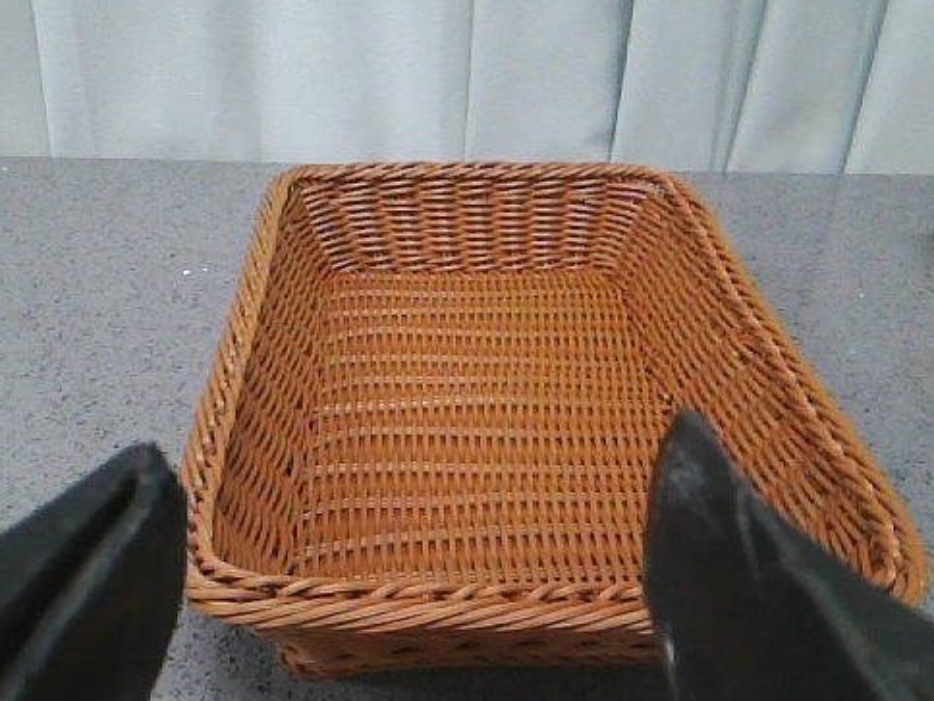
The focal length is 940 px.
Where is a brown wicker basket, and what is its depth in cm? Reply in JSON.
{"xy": [550, 589], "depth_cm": 28.1}
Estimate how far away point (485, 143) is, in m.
0.730
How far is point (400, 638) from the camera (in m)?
0.279
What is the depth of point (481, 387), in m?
0.469
